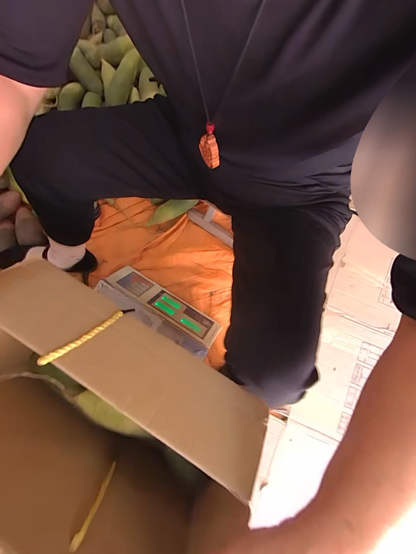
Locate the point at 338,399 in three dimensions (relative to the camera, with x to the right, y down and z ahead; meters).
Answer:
(0.347, 0.326, 0.655)

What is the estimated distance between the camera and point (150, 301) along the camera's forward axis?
0.67m

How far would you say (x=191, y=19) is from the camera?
0.18 metres

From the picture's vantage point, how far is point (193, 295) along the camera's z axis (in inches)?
28.41

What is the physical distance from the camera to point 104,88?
0.81 meters

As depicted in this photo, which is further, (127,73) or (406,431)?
(127,73)

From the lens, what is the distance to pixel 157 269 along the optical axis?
0.74m

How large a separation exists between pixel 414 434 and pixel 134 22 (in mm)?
394

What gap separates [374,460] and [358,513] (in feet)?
0.10

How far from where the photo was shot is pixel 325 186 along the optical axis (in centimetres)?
38.3

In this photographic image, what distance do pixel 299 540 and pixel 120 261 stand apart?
0.71m

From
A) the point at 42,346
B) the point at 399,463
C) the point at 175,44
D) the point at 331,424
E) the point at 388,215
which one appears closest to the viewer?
the point at 399,463

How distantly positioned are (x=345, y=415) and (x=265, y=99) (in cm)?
73.3

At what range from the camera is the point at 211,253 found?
28.92 inches

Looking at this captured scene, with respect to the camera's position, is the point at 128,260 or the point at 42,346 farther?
the point at 128,260

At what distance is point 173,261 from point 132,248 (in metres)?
0.14

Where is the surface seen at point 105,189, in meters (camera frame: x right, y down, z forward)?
(-0.196, -0.167, 0.471)

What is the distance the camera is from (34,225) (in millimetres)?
727

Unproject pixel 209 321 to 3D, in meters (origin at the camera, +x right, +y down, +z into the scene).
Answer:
(0.005, 0.124, 0.686)

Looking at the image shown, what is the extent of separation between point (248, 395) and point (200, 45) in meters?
0.33

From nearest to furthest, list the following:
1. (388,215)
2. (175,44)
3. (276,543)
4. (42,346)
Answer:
(276,543) < (175,44) < (42,346) < (388,215)

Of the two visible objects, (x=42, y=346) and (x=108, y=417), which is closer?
(x=42, y=346)

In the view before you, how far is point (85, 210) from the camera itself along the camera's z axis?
0.50 meters
